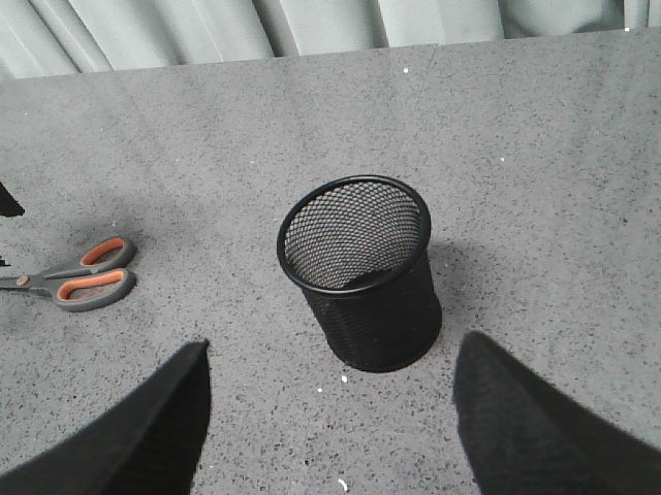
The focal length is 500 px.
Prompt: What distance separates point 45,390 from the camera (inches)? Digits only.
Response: 15.3

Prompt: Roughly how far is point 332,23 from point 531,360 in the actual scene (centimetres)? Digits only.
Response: 45.8

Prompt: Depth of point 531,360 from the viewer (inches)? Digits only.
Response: 12.1

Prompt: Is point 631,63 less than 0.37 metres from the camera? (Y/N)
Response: N.

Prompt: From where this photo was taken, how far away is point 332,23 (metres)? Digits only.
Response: 0.603

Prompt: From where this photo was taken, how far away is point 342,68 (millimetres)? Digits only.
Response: 595

